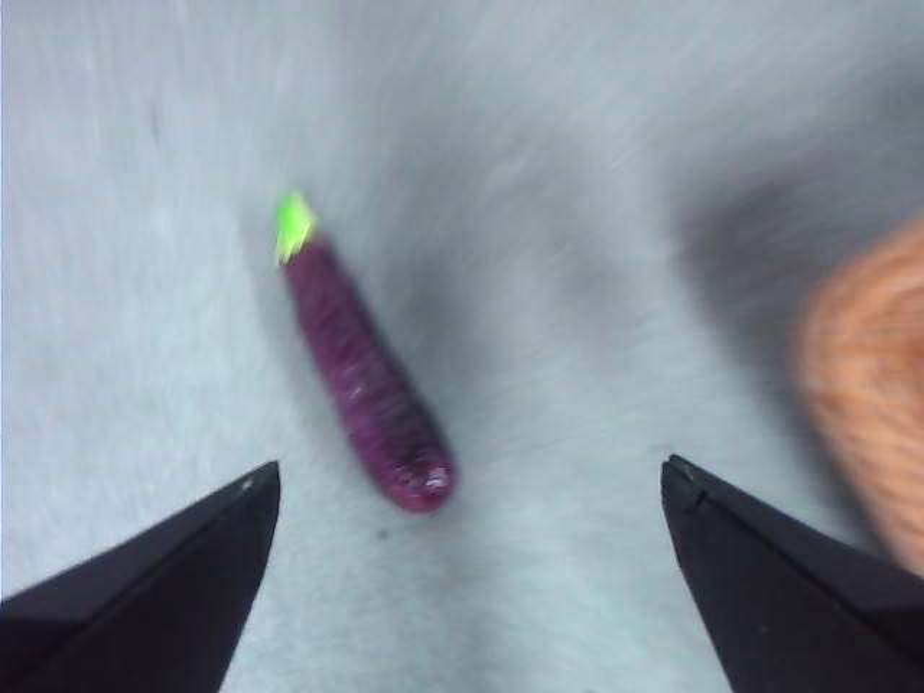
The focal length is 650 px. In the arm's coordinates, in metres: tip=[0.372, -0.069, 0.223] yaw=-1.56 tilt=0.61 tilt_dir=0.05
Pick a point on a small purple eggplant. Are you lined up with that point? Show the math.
Small purple eggplant: at (367, 383)
Going straight down, the gripper lands at: (484, 502)
Gap right in the picture ≈ -0.053 m
Gap up in the picture ≈ 0.054 m
Picture right, in the arm's axes = (cos(yaw), sin(yaw)) = (cos(-1.56), sin(-1.56)) = (0.011, -1.000)
Picture up, in the arm's axes = (-sin(yaw), cos(yaw)) = (1.000, 0.011)
Move = gap right * picture right + gap up * picture up = -0.053 * (0.011, -1.000) + 0.054 * (1.000, 0.011) = (0.053, 0.054) m
New position = tip + move = (0.372, -0.069) + (0.053, 0.054) = (0.425, -0.015) m
Length of the move = sqrt(0.053^2 + 0.054^2) = 0.076 m
Lined up (within 0.02 m)? 0.076 >= 0.02, so no
